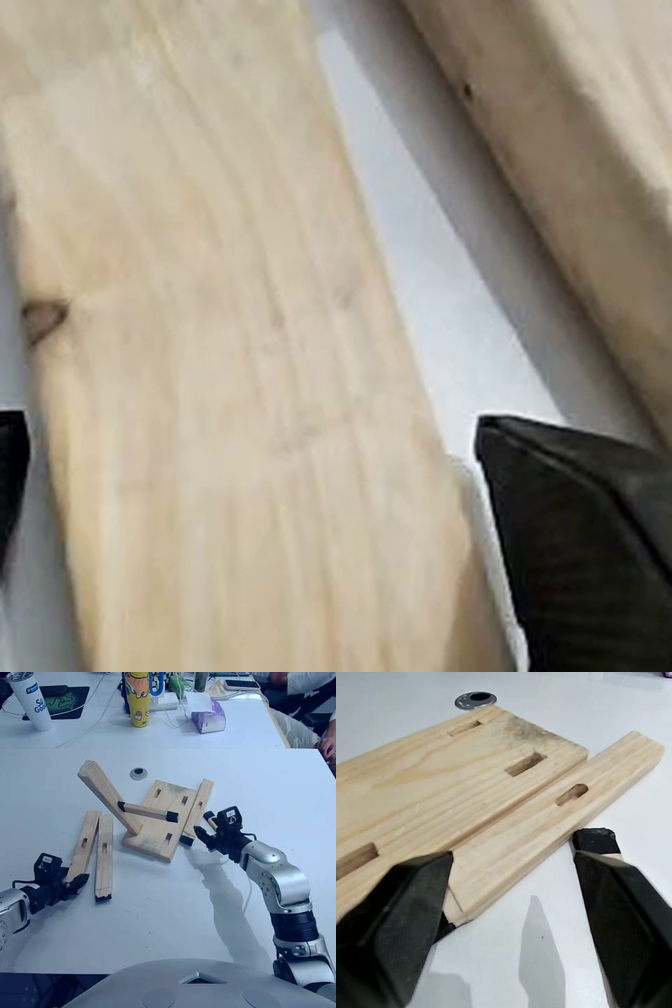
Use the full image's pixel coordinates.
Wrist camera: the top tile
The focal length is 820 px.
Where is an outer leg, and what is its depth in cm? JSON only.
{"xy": [194, 355], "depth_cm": 8.7}
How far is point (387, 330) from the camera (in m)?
0.09
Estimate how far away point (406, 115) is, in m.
0.12
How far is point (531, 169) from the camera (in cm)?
11.3
